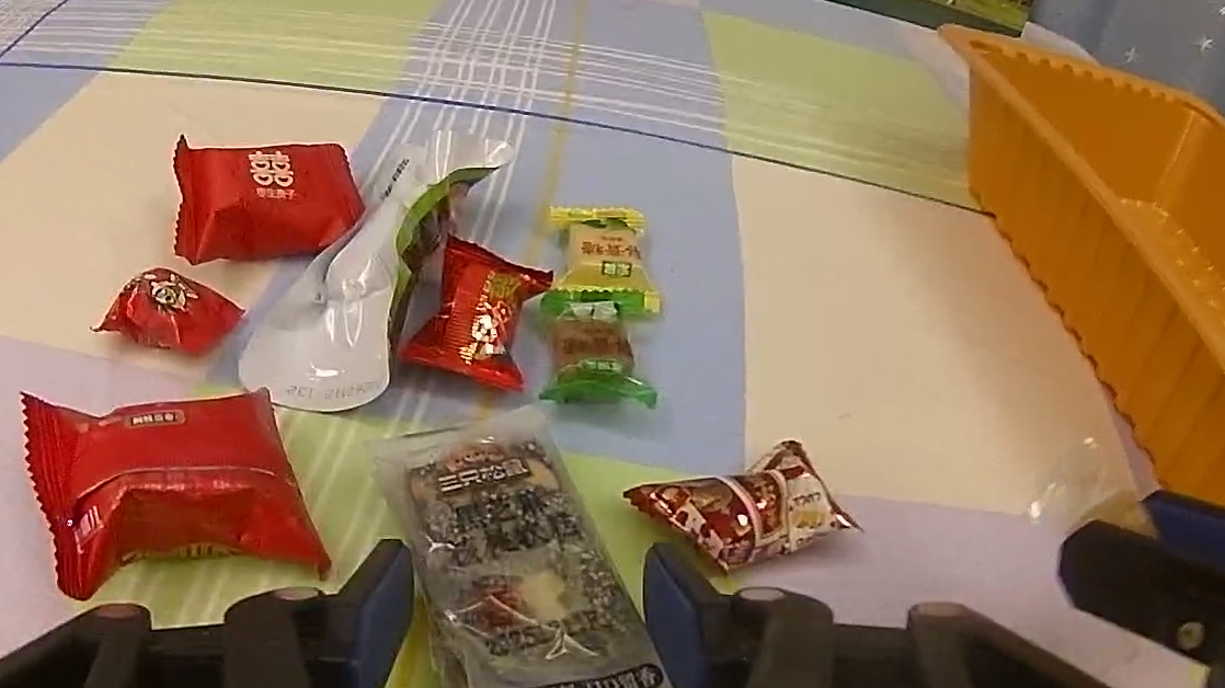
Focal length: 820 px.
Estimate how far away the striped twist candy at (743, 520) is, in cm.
19.6
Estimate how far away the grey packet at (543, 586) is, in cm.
16.8
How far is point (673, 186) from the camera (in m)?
0.311
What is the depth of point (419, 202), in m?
0.235
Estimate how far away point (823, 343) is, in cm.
25.5
